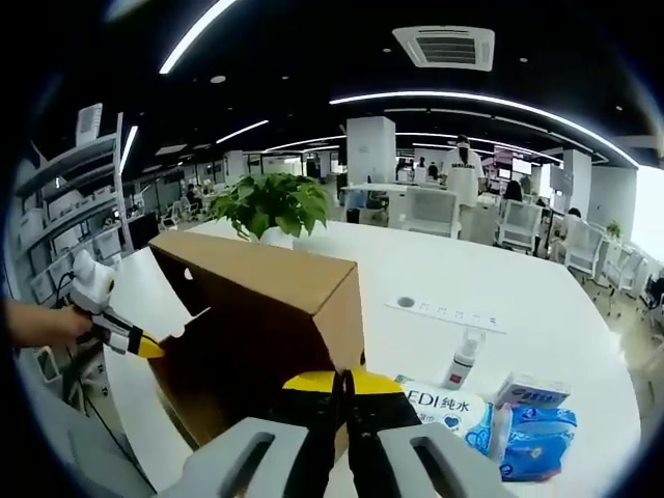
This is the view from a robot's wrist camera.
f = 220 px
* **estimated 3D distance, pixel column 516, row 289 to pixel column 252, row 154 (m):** 6.79
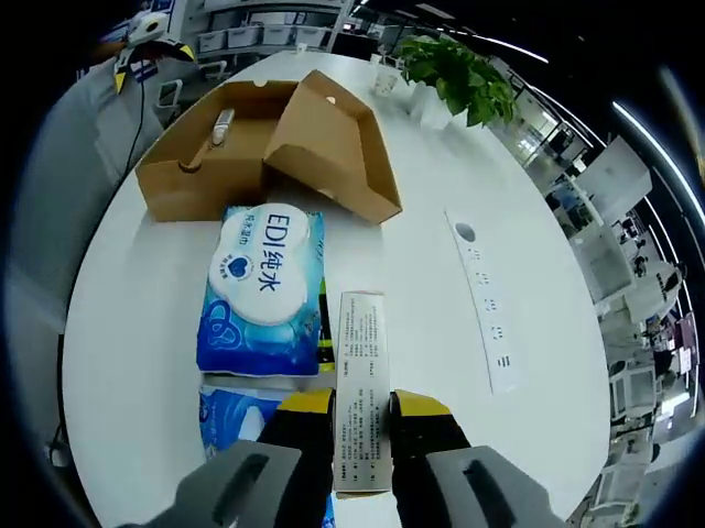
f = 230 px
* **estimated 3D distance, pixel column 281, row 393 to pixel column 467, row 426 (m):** 0.21
